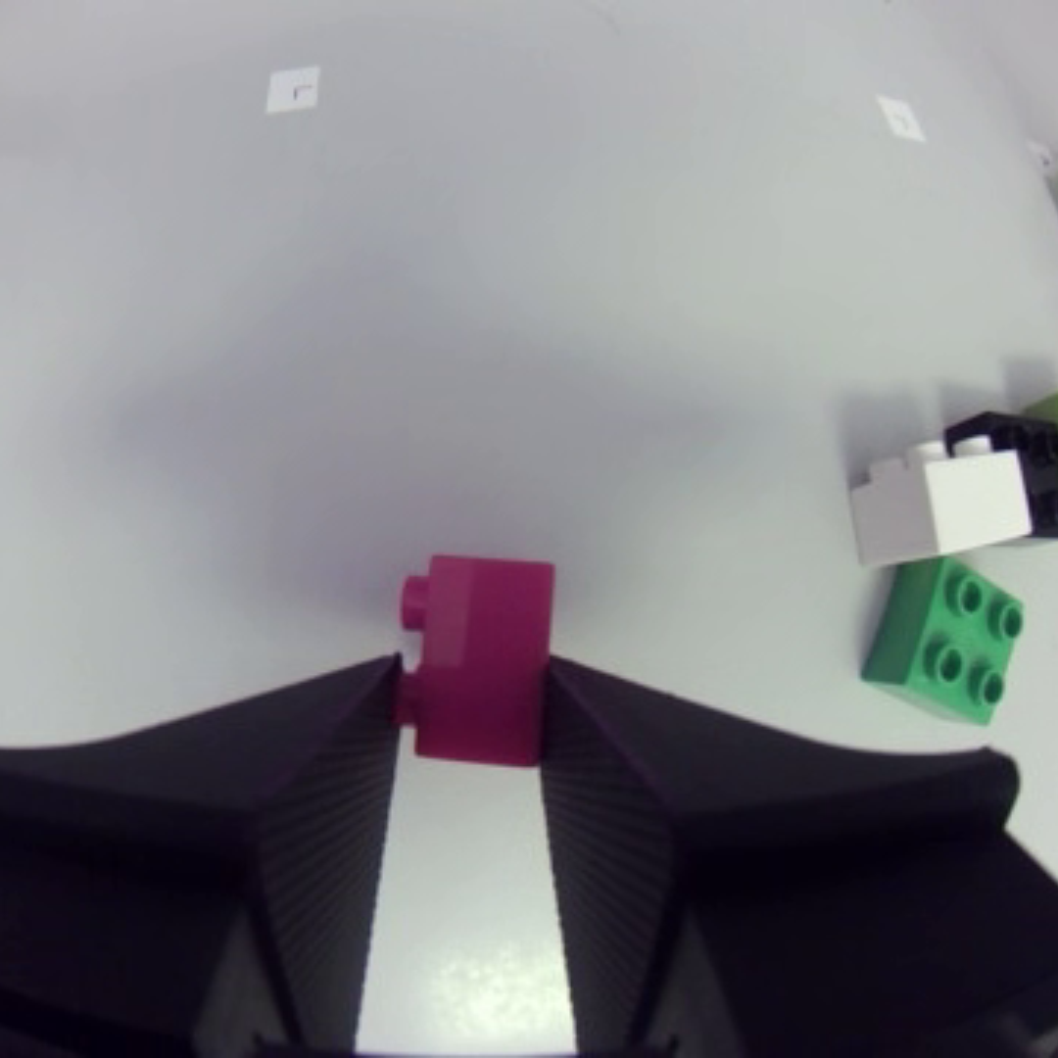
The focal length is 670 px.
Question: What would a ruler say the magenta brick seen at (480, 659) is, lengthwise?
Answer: 3.2cm

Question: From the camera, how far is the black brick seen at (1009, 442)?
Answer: 12.6cm

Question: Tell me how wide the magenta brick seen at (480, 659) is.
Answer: 2.1cm

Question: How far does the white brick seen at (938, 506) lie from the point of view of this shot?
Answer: 11.2cm

